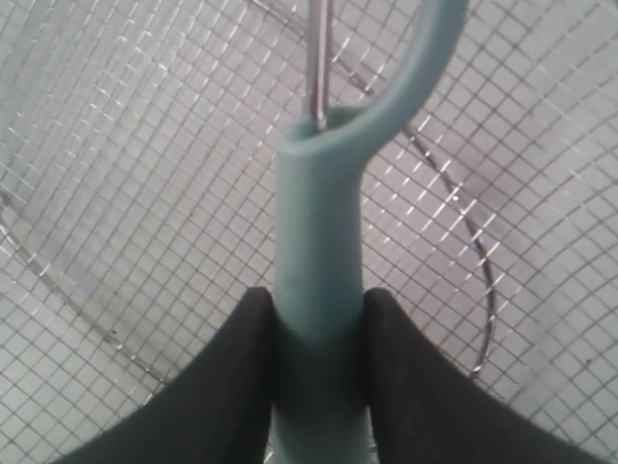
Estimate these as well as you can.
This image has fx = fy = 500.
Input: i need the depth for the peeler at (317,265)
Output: about 10.2 centimeters
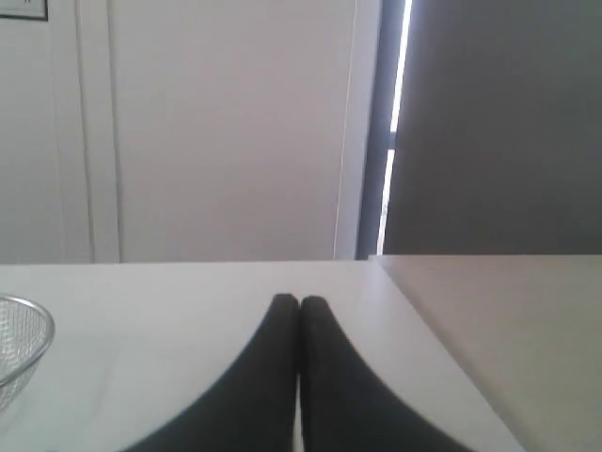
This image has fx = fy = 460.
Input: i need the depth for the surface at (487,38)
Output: about 85.5 centimeters
